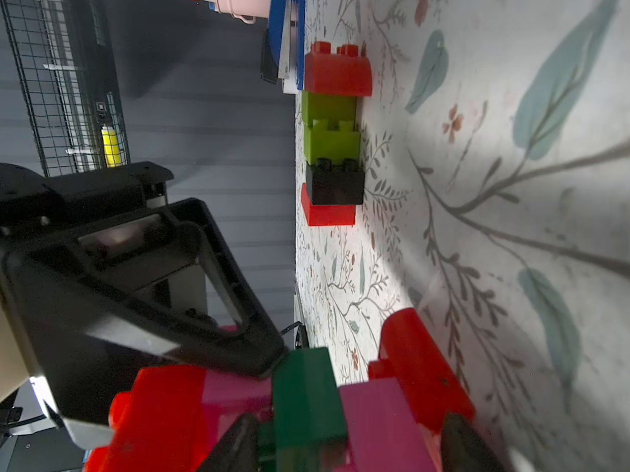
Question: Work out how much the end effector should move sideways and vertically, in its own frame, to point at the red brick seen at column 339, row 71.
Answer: Go 1.0 centimetres to the left and 8.4 centimetres up.

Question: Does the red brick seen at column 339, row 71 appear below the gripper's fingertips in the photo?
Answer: No.

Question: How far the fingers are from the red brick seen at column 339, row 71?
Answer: About 15.6 centimetres straight-line.

